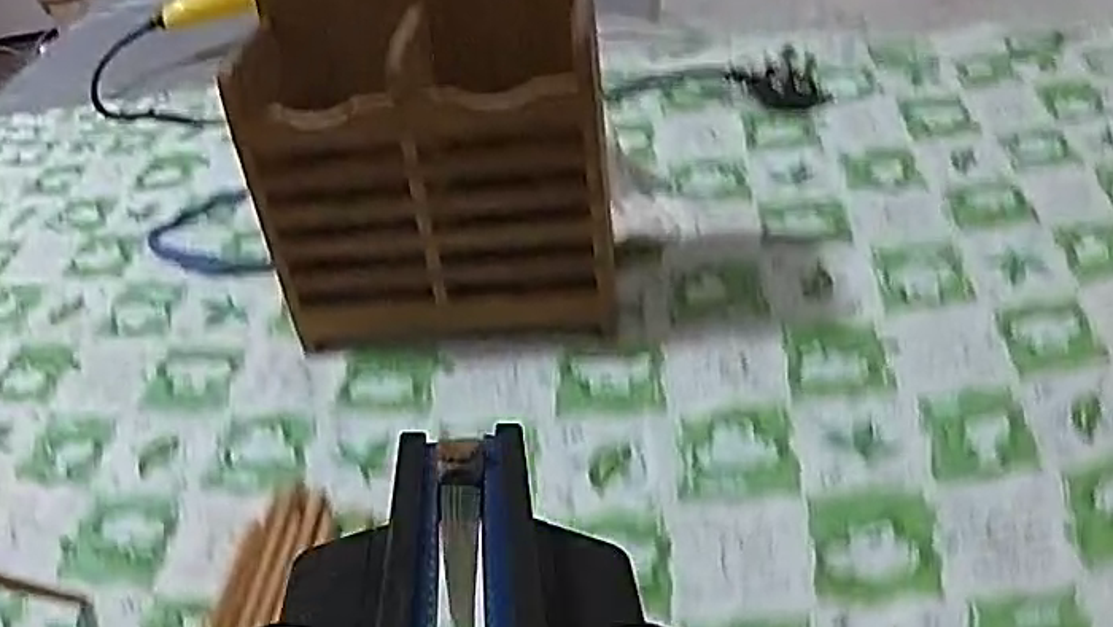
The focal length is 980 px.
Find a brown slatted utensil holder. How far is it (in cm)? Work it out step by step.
Position in the image: (412, 96)
Edge pixels: (226, 110), (600, 86)
Apparent size = √((600 − 226)² + (110 − 86)²) = 375 px
Physical size ≈ 14.6 cm
Depth = focal length × physical size / apparent size = 980 × 14.6 / 375 = 38.2 cm
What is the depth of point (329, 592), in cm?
9.2
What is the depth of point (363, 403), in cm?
40.1
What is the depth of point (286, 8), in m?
0.411
